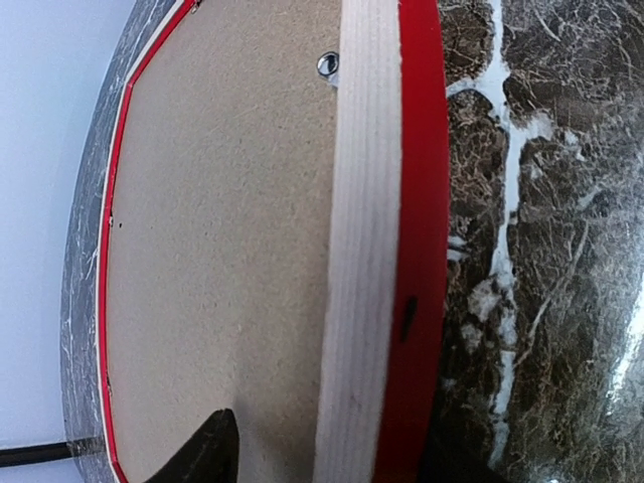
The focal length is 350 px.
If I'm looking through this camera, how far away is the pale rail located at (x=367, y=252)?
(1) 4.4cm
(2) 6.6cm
(2)
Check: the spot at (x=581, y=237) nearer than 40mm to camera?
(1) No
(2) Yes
(1)
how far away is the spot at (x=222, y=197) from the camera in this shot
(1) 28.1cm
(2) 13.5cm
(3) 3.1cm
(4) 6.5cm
(2)
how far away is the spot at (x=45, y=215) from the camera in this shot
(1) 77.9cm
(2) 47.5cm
(2)
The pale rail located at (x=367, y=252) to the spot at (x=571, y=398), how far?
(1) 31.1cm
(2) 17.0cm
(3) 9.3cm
(3)
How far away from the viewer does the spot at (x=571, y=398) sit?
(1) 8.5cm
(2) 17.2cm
(1)
